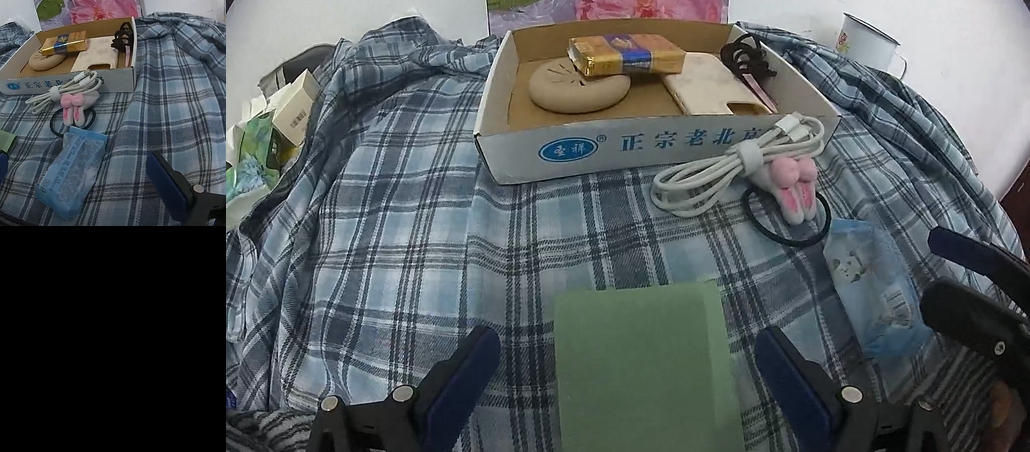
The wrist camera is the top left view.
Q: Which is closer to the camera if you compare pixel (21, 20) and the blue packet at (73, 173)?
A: the blue packet at (73, 173)
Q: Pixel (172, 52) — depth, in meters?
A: ~0.252 m
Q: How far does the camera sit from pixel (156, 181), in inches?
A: ~3.8 in
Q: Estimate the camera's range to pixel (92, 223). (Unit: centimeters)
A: ~11.1 cm
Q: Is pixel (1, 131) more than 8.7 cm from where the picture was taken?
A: yes
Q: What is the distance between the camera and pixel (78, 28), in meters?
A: ~0.316 m
